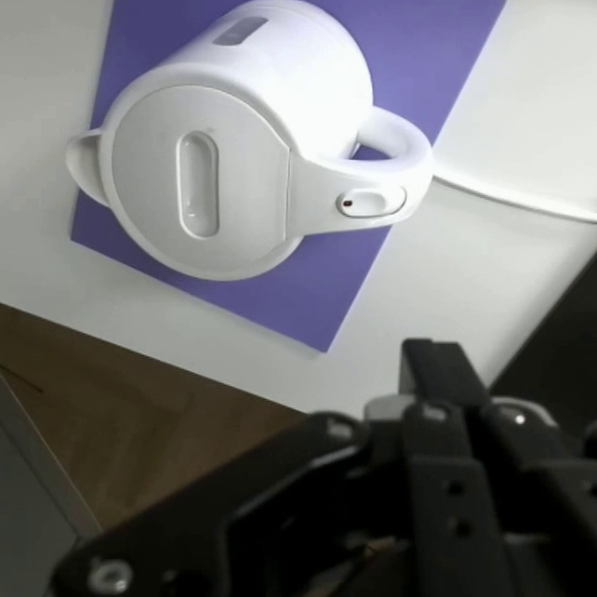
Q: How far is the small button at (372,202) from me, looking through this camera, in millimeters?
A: About 358 millimeters.
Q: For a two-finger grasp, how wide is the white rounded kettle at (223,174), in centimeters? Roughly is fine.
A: 11 centimeters or so.
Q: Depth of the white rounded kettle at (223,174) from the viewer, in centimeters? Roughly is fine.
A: Maybe 36 centimeters.
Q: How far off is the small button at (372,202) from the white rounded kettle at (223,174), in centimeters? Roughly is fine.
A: 8 centimeters
